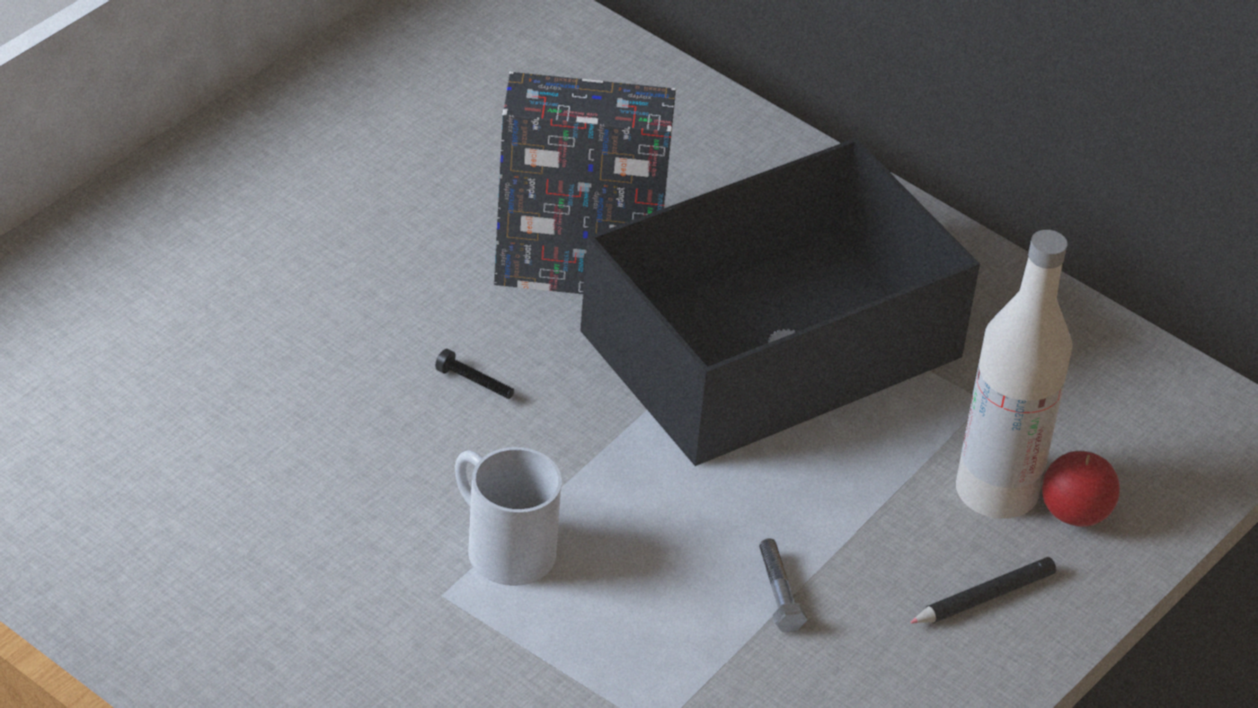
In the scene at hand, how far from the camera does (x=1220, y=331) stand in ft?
10.610

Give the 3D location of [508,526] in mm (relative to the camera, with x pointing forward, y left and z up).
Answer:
(2789, 103, -146)

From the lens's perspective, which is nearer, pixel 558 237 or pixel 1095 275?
pixel 558 237

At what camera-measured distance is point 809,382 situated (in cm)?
297.2

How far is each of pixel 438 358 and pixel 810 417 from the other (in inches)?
13.61

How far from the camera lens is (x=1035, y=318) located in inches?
109.93

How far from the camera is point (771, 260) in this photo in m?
3.160

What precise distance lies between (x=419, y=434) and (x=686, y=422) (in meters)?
0.242

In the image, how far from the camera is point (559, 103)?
2.982m

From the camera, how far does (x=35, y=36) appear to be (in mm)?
3022

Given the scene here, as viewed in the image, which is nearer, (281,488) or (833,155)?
(281,488)

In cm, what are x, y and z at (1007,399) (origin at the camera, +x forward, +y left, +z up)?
(283.8, -32.8, -3.9)

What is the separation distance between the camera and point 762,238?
3.131 meters

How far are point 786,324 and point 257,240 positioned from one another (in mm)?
513

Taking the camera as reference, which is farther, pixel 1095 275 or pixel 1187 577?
pixel 1095 275

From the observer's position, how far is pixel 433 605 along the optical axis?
2.820 m

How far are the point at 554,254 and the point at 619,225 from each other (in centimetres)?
9.8
